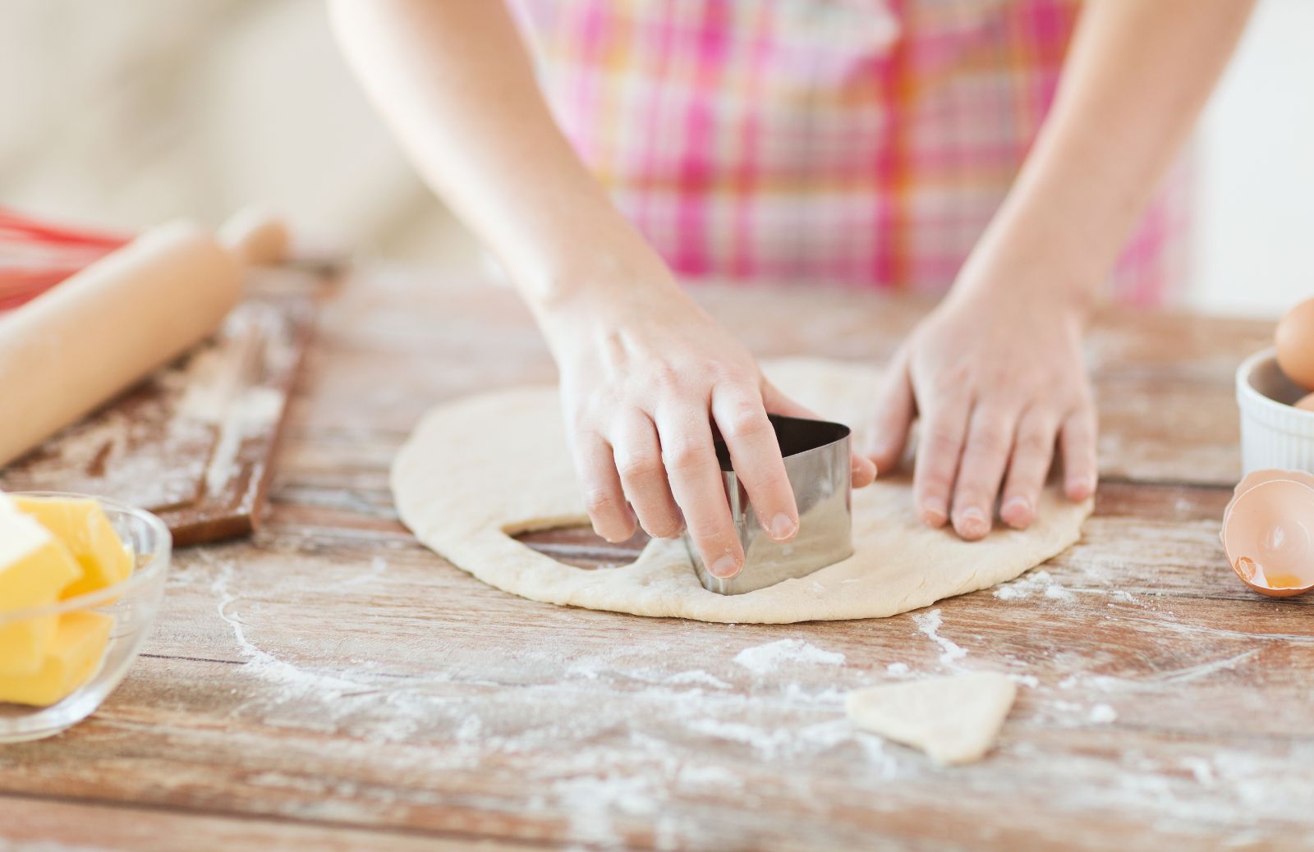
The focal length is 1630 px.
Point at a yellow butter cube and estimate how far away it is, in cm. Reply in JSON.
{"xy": [83, 540], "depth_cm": 61.6}
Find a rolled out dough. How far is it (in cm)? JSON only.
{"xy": [539, 486], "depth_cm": 81.8}
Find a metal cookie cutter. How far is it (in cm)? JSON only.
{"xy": [812, 503], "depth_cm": 71.1}
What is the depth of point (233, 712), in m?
0.645
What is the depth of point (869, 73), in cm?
101.8
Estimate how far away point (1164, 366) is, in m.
0.960
